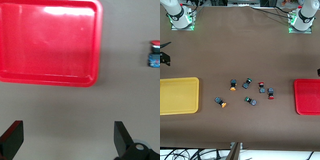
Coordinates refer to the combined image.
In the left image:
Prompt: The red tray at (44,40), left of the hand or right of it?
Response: left

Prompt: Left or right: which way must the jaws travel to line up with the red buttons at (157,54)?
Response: right

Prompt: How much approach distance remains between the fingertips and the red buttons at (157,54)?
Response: approx. 29.1 cm

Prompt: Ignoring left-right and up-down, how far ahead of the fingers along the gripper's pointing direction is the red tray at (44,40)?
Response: approx. 32.7 cm

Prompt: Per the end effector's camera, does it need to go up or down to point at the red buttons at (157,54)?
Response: up

